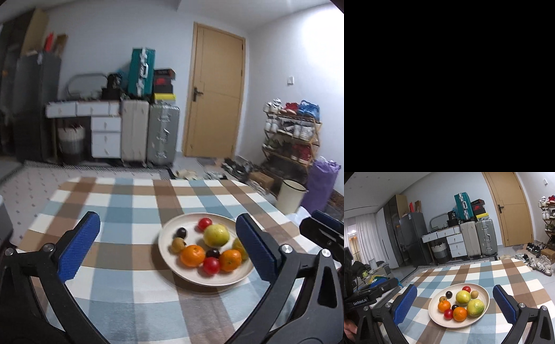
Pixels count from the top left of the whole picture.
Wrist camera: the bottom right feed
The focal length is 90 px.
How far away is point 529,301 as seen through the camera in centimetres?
19.4

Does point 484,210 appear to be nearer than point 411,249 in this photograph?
Yes

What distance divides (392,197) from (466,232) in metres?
2.883

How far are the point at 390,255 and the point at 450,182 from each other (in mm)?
3339

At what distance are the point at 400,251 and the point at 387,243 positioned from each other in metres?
0.709

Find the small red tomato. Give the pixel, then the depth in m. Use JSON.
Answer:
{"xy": [448, 314], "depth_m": 0.246}

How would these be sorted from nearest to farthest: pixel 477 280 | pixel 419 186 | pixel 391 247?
pixel 477 280 → pixel 419 186 → pixel 391 247

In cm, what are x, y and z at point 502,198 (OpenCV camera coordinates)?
(137.7, -161.0, 180.8)

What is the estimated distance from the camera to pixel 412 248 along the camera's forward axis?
2620 mm

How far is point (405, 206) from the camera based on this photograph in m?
2.612

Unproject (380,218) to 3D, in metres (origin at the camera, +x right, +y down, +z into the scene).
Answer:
(-2.809, -1.584, 2.742)

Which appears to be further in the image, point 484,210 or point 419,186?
point 419,186

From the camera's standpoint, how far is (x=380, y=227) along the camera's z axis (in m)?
2.888

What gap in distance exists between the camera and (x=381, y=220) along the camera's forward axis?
2.758 m

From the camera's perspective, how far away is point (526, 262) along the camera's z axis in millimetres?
1104

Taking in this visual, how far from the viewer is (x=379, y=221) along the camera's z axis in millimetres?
2809

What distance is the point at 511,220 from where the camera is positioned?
6.396 feet

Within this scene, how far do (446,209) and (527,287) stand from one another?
2.629 metres

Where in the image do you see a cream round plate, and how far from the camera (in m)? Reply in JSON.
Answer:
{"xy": [435, 315], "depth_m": 0.270}
